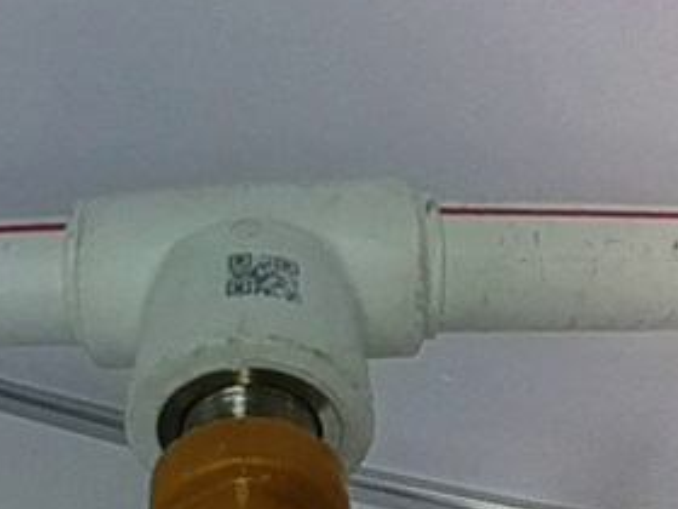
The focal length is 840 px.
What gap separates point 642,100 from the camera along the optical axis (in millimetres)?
450

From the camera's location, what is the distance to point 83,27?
52.5 centimetres

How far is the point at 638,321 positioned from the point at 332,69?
1.218 feet

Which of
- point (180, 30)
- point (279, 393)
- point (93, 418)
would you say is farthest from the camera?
point (93, 418)

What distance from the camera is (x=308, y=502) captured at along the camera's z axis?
0.332ft

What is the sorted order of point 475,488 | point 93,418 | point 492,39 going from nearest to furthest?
point 492,39, point 475,488, point 93,418

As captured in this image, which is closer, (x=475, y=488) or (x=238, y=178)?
(x=238, y=178)

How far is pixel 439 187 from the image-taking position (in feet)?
1.690

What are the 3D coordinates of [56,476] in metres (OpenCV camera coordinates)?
(-0.221, 0.176, 0.618)

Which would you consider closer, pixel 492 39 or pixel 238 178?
pixel 492 39

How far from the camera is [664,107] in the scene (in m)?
0.449

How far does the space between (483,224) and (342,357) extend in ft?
0.137

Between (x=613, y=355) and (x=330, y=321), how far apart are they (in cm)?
46.0

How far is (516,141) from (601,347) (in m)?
0.156

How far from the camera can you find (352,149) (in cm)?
51.8

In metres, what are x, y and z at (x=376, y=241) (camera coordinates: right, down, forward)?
(0.006, -0.002, 0.142)

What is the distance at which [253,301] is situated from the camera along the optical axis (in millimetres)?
123

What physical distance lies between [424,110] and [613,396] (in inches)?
9.46

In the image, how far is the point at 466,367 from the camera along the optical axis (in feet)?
1.903

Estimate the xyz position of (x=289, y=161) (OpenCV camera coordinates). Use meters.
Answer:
(-0.032, -0.060, 0.535)

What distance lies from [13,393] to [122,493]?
0.166 metres

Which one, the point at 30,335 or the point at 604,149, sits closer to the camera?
the point at 30,335

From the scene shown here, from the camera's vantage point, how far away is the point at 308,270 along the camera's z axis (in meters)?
0.132
